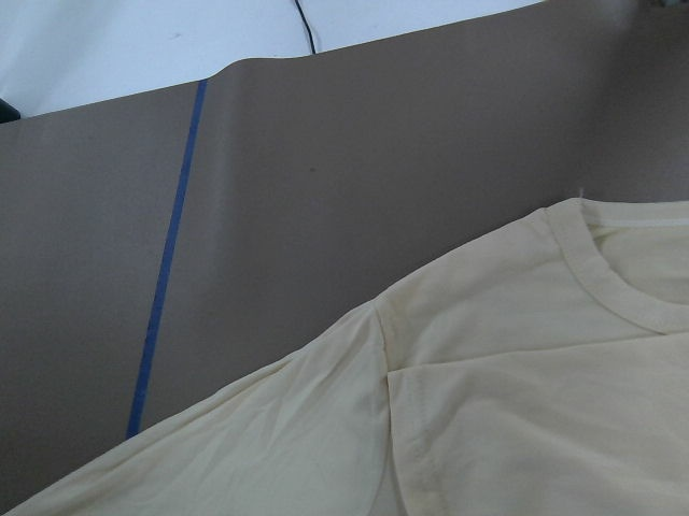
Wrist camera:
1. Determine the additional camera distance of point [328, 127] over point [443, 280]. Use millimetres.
83 mm
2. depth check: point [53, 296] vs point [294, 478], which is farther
point [53, 296]
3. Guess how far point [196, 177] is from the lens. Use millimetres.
422 mm
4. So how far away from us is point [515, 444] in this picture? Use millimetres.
266 mm
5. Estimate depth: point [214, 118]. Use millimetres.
441 mm
